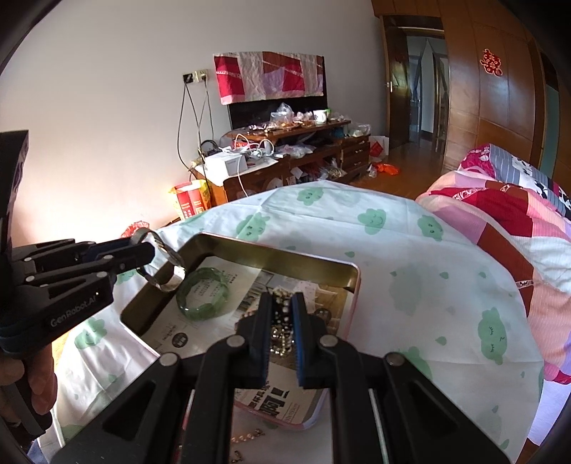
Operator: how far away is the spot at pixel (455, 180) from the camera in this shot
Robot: The spot at pixel (455, 180) has a depth from the camera of 60.9 cm.
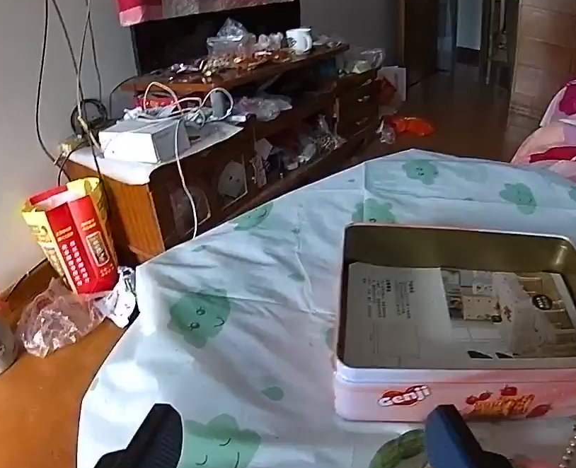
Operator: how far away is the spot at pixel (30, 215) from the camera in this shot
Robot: The spot at pixel (30, 215) has a depth from the camera of 113.7 cm.
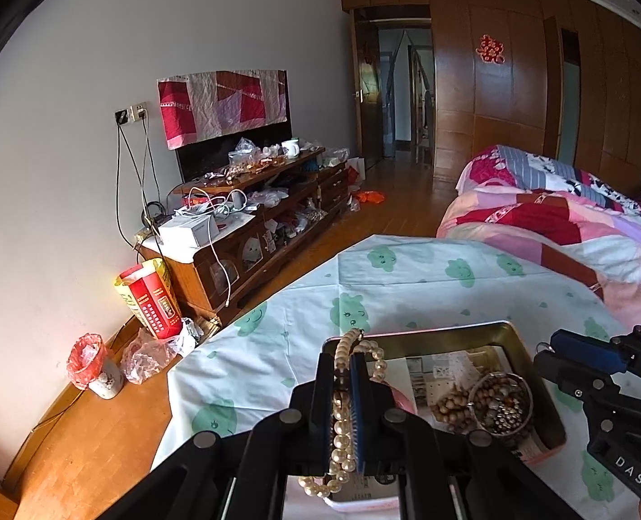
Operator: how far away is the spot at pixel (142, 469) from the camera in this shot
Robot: The spot at pixel (142, 469) has a depth from the camera of 59.9 cm.
